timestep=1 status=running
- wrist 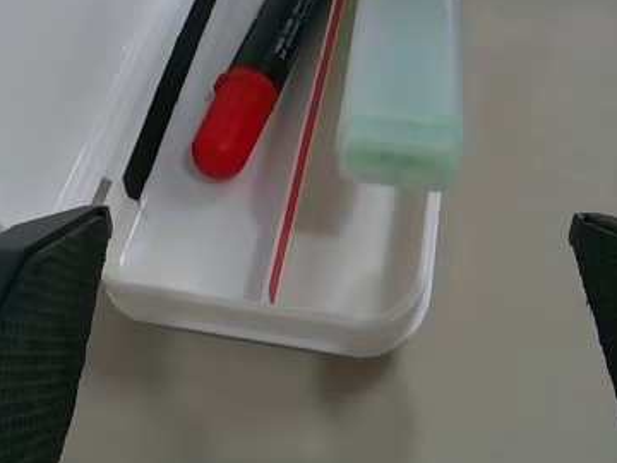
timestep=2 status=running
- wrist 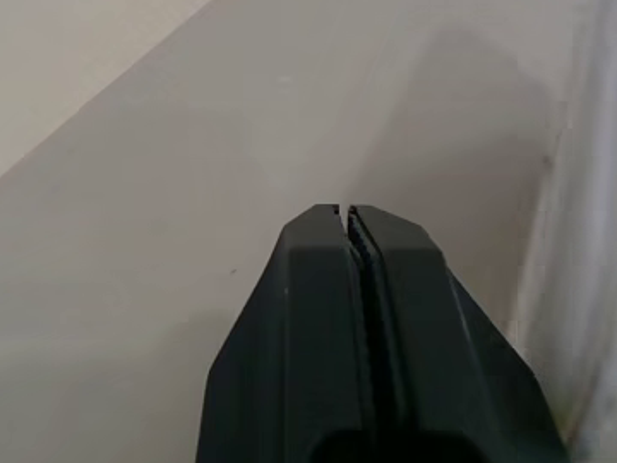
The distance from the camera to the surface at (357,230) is 8.4 centimetres.
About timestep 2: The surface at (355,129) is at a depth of 23.1 centimetres.
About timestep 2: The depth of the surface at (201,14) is 29.4 centimetres.
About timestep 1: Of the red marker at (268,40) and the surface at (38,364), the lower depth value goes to the surface at (38,364).
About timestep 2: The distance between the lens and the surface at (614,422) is 6.8 centimetres.
